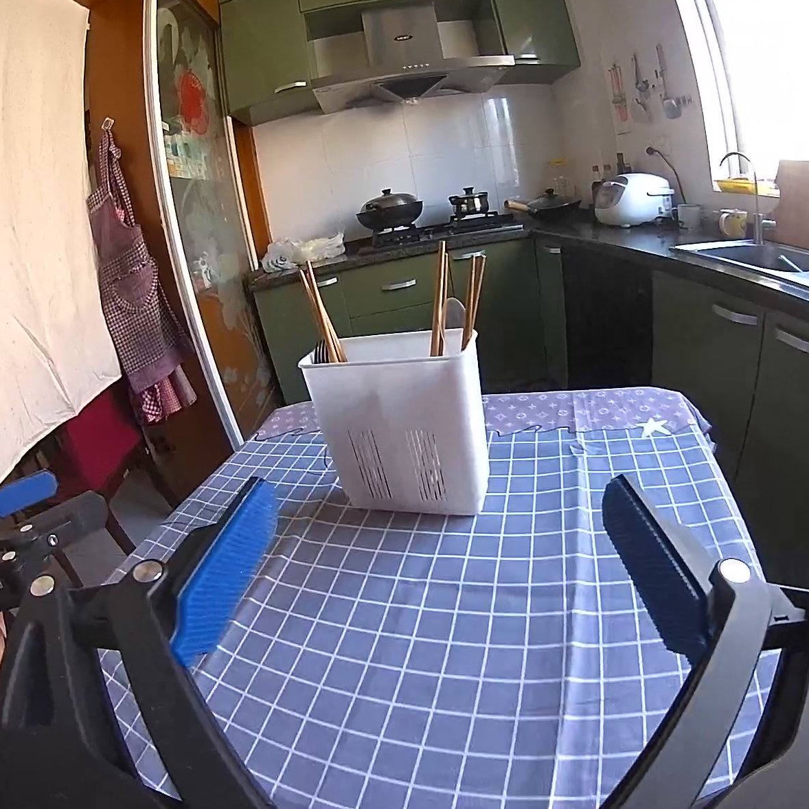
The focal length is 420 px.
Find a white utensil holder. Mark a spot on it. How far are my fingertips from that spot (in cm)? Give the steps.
Where the fingertips would meet: at (437, 486), depth ≈ 12.9 cm
White utensil holder: at (397, 413), depth ≈ 33.1 cm
Forward = object depth - fingertip depth = 33.1 - 12.9 = 20.2 cm
Right of the fingertips ≈ -3.0 cm
Down from the fingertips ≈ -0.2 cm
Distance = √(forward² + right² + down²) = √(20.2² + (-3.0)² + (-0.2)²) = 20.4 cm
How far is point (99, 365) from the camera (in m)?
1.00
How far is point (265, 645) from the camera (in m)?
0.25
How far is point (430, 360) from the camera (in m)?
0.30
